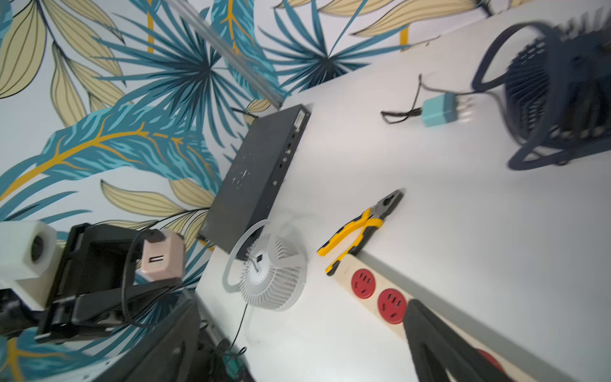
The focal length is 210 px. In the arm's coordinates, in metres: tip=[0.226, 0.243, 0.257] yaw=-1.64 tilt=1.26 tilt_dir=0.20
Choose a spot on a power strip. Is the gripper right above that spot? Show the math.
Power strip: pixel (378, 295)
Going straight down, the gripper lands at: (440, 355)
Gap right in the picture ≈ -0.044 m
Gap up in the picture ≈ 0.059 m
Picture right, in the arm's axes = (cos(yaw), sin(yaw)) = (cos(-1.64), sin(-1.64)) = (-0.069, -0.998)
Picture up, in the arm's axes = (-sin(yaw), cos(yaw)) = (0.998, -0.069)
Move = gap right · picture right + gap up · picture up = -0.044 · (-0.069, -0.998) + 0.059 · (0.998, -0.069) = (0.062, 0.040) m
Target = tip + move = (0.226, 0.243) + (0.062, 0.040) = (0.288, 0.283) m
Distance to move = √(0.062² + 0.040²) = 0.074 m
Lined up (within 0.02 m)? 0.074 ≥ 0.02, so no
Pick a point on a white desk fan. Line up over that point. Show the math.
White desk fan: pixel (272, 279)
Going straight down, the gripper lands at: (440, 355)
Gap right in the picture ≈ -0.216 m
Gap up in the picture ≈ 0.105 m
Picture right, in the arm's axes = (cos(yaw), sin(yaw)) = (cos(-1.64), sin(-1.64)) = (-0.069, -0.998)
Picture up, in the arm's axes = (-sin(yaw), cos(yaw)) = (0.998, -0.069)
Move = gap right · picture right + gap up · picture up = -0.216 · (-0.069, -0.998) + 0.105 · (0.998, -0.069) = (0.120, 0.208) m
Target = tip + move = (0.226, 0.243) + (0.120, 0.208) = (0.346, 0.451) m
Distance to move = √(0.120² + 0.208²) = 0.240 m
Already lined up (within 0.02 m)? 0.240 ≥ 0.02, so no
